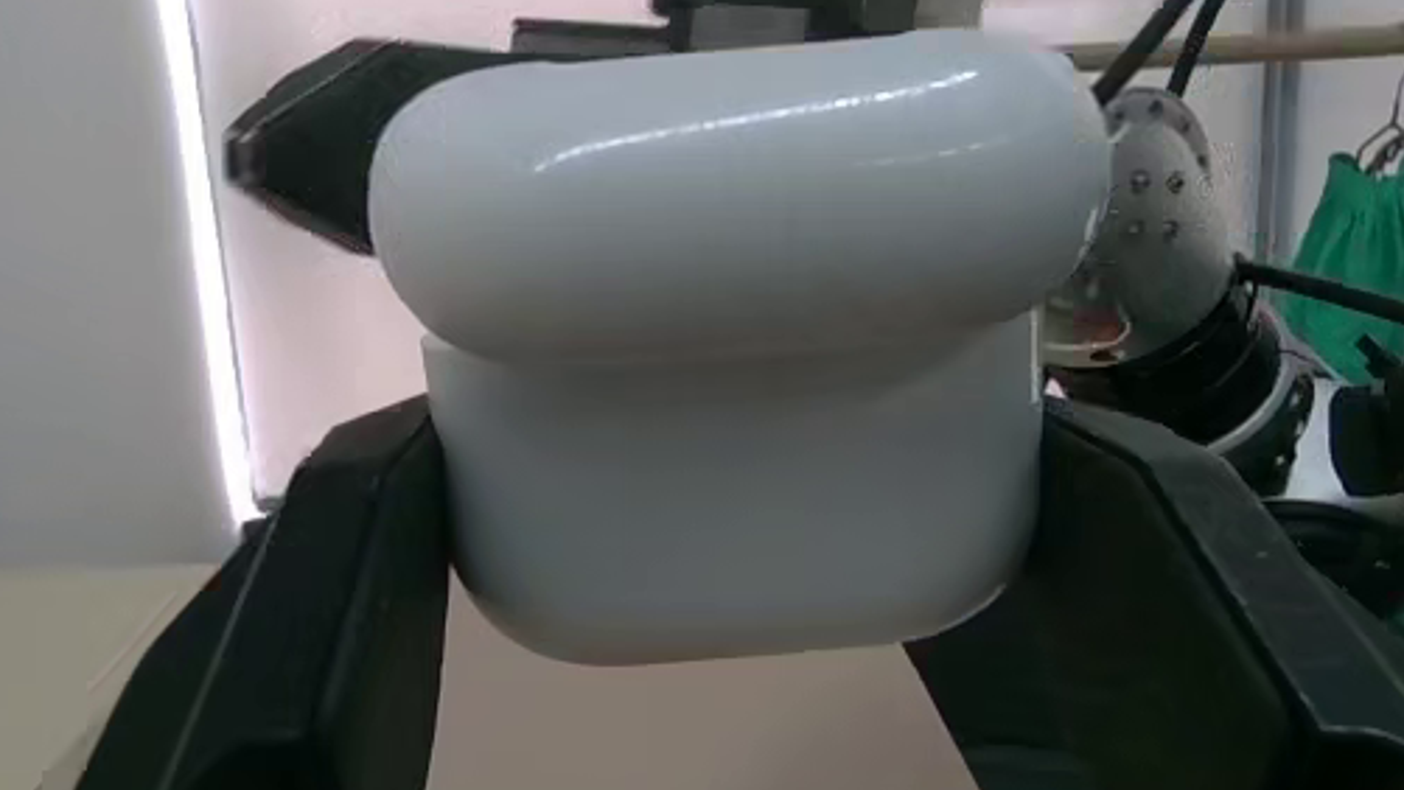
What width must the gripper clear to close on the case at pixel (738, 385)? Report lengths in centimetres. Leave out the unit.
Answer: 4.9
